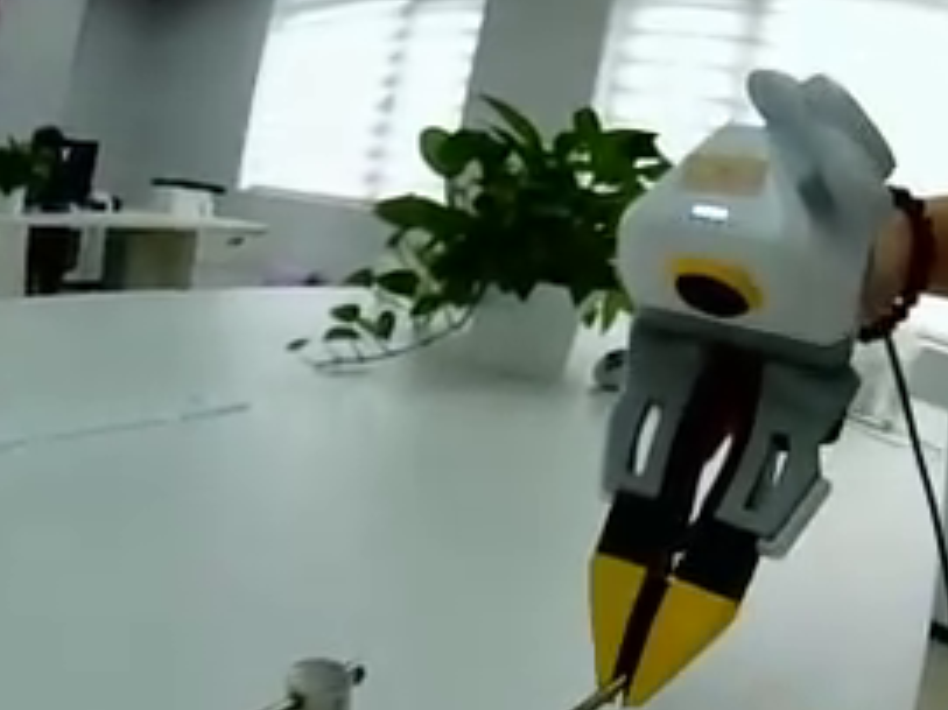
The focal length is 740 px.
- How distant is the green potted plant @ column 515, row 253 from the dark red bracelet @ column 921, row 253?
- 65.8 centimetres
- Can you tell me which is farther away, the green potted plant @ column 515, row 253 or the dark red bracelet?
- the green potted plant
